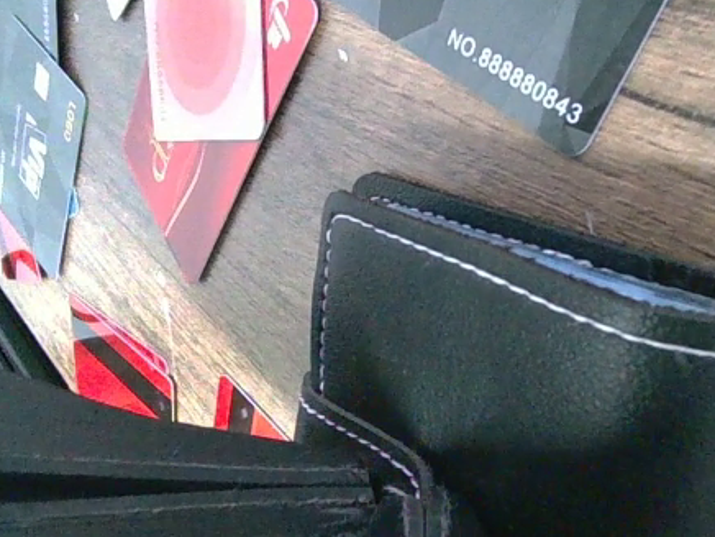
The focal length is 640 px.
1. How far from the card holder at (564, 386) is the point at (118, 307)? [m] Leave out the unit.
0.186
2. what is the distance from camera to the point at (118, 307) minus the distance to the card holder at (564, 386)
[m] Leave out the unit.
0.152
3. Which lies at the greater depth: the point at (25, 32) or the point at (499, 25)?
point at (25, 32)
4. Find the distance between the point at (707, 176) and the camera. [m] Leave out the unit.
0.075
